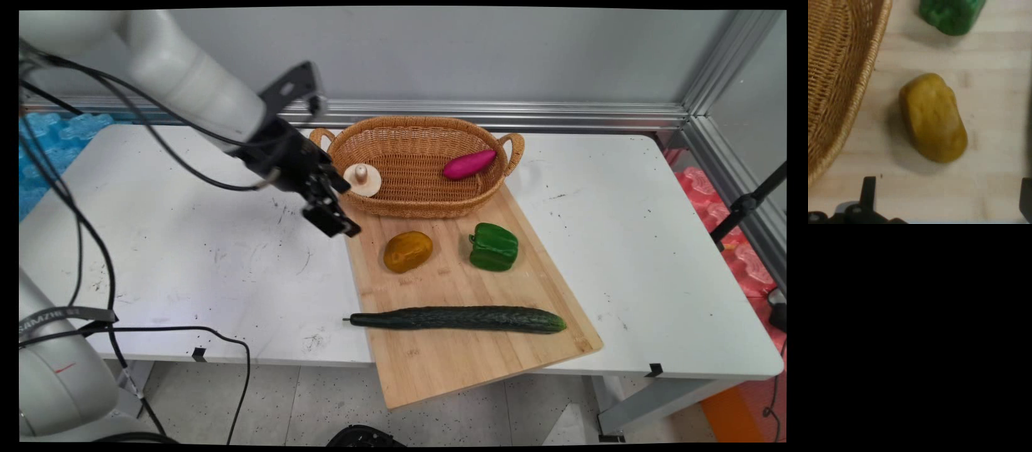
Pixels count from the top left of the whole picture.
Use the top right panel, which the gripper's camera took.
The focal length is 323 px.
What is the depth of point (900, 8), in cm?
39.2
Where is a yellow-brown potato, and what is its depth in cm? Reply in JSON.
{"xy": [934, 118], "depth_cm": 30.5}
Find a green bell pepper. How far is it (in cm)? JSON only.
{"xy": [951, 13], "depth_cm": 35.3}
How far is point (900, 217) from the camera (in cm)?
31.9
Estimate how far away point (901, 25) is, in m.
0.386
